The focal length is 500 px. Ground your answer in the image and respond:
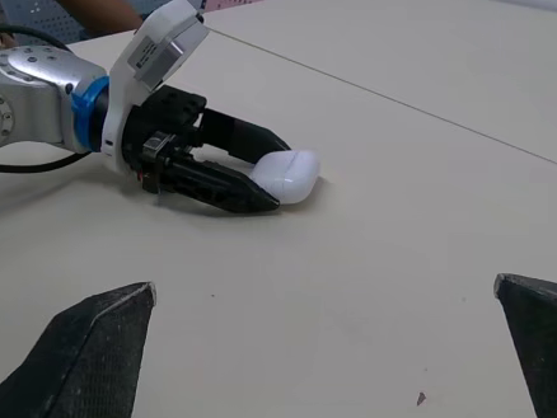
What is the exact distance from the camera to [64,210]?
34.8cm

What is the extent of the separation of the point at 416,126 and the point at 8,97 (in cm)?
30.5

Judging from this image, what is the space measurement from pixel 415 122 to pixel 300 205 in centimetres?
15.4

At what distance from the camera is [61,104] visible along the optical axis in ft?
1.102

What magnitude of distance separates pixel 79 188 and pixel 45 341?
1.050 ft

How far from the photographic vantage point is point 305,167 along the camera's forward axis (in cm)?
33.0

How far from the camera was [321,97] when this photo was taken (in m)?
0.488

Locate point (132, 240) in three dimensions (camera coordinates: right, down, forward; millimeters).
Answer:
(-92, 20, 312)

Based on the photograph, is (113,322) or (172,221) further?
(172,221)

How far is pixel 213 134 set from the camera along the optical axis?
1.196 ft

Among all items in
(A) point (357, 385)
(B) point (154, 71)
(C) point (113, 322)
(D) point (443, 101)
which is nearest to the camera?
(C) point (113, 322)

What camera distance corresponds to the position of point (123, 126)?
0.325 m

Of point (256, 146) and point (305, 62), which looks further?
point (305, 62)

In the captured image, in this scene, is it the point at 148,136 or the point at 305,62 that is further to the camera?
the point at 305,62

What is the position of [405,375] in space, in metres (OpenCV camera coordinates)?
(0.056, 0.074, 0.213)

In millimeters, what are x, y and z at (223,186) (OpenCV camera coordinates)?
(-35, -14, 316)

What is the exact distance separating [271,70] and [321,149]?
0.196m

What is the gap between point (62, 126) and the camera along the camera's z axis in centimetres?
34.5

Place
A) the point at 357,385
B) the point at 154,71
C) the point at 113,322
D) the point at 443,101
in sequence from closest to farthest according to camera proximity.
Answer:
the point at 113,322 < the point at 357,385 < the point at 154,71 < the point at 443,101

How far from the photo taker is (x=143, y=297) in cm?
9.3

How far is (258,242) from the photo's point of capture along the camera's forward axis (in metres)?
0.304

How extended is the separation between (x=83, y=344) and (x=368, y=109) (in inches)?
16.38

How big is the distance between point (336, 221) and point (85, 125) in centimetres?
17.9
